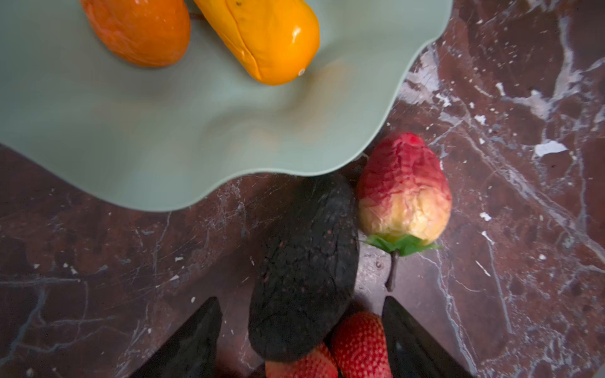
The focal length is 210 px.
Find the depth of the spot at [411, 83]. (in mm) Roughly is fine. Spell it out.
Answer:
one hundred fifty-four millimetres
i need the depth for the spot at [181, 222]
(in mm) Roughly is fine. Spell it out.
Answer:
one hundred thirty-five millimetres
What's the camera's distance to the spot at [371, 356], in mm? Roughly is fine. Spell it out.
Answer:
one hundred twelve millimetres
I want to know how far the spot at [266, 323] is from the camera. (in mm) Roughly is fine. Spell it out.
Answer:
ninety-five millimetres
Depth estimate for the spot at [148, 108], please. (in mm) Roughly is fine. Spell it out.
Answer:
one hundred thirteen millimetres
Tell me the distance from the viewpoint to the spot at [436, 264]. (in mm) Roughly is fine. Spell it out.
Answer:
one hundred fifty-three millimetres
Estimate depth: the spot at [491, 123]. (in mm) Roughly is fine. Spell it out.
Answer:
one hundred sixty millimetres
